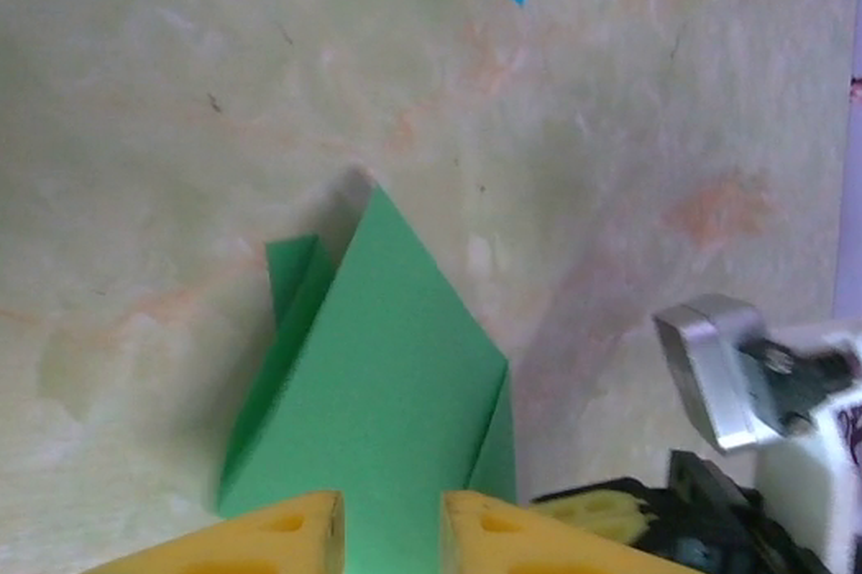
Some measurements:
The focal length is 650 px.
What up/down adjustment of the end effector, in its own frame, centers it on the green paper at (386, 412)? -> down: 5.7 cm
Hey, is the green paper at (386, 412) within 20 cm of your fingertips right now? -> yep
